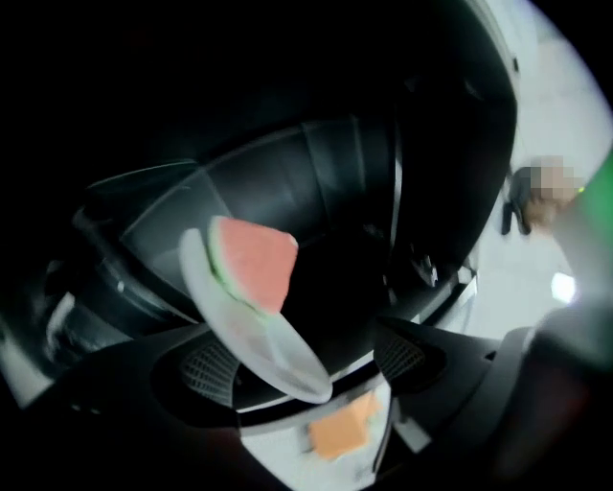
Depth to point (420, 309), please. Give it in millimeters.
220 millimeters
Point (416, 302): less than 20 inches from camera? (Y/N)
Y
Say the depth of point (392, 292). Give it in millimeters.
253 millimeters
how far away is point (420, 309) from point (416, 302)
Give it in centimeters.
1.5 centimeters
